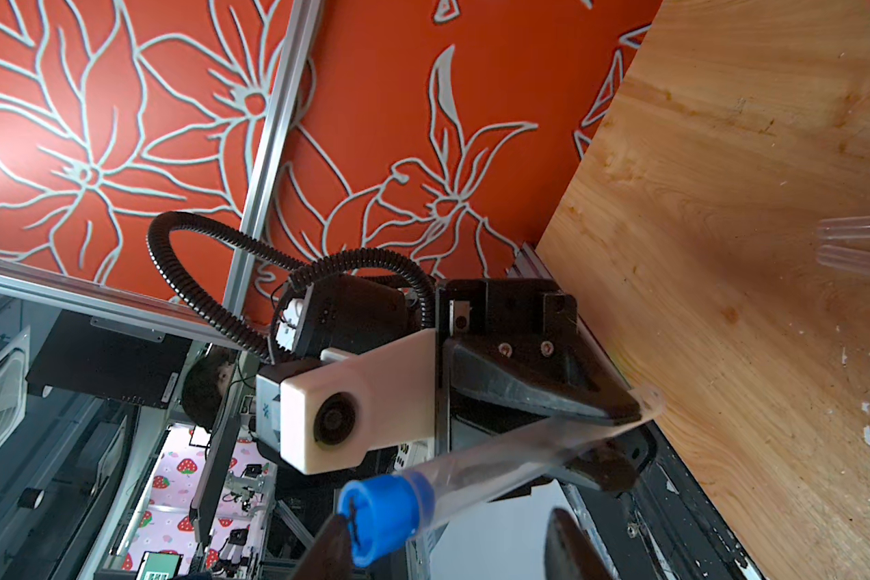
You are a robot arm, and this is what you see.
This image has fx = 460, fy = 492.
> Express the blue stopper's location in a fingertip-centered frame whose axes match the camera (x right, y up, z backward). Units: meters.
(-0.017, 0.003, -0.009)
